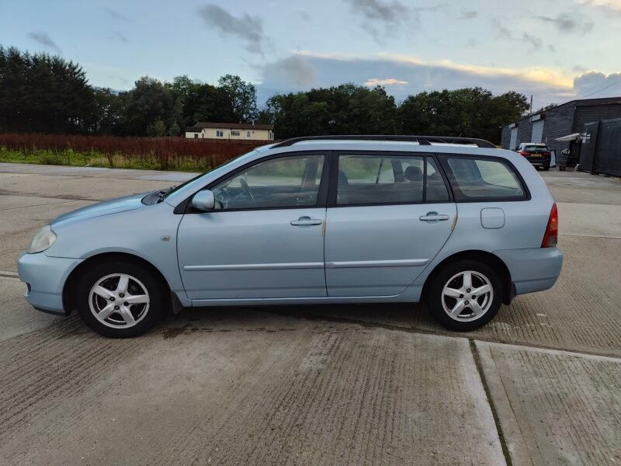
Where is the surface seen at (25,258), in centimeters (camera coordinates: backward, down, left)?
(-364, 20, 227)

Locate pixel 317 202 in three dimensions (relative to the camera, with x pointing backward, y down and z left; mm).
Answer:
(-3662, -246, -53)

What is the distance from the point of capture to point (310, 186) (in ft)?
12.2

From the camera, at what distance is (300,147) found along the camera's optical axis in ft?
12.5

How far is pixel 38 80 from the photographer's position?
73.4 meters

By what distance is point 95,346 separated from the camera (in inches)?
140

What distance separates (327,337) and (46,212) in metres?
7.53

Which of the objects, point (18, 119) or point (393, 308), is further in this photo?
point (18, 119)

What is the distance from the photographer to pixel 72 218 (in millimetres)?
3719

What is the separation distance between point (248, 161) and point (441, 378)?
2.17 m

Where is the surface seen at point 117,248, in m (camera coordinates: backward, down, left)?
(-3.48, 0.12, 1.47)

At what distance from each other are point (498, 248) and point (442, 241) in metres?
0.47

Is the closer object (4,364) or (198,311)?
(4,364)

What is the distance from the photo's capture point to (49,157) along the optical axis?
2305cm

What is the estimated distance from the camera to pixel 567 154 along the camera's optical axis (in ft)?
97.4

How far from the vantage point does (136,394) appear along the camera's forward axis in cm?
290

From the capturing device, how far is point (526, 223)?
3723 millimetres

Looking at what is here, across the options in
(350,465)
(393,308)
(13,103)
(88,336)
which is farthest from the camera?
(13,103)

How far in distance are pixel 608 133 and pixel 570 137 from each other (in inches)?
258

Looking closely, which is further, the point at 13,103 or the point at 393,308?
the point at 13,103

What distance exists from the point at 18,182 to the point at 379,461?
15.4 meters

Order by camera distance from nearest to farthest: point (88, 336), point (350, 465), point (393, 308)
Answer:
1. point (350, 465)
2. point (88, 336)
3. point (393, 308)

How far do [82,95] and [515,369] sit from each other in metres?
90.0
